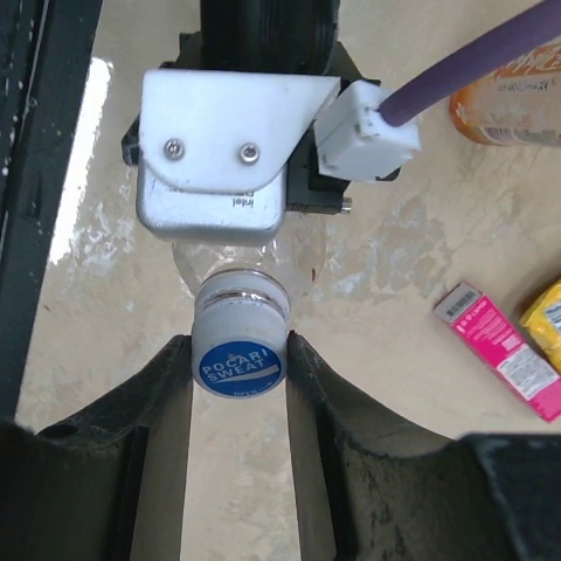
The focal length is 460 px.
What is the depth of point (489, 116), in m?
0.29
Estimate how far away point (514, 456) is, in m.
0.03
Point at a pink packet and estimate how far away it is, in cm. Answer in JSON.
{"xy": [466, 310], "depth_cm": 37.2}
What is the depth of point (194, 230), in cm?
12.7
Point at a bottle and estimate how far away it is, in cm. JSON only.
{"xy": [247, 289], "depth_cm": 14.2}
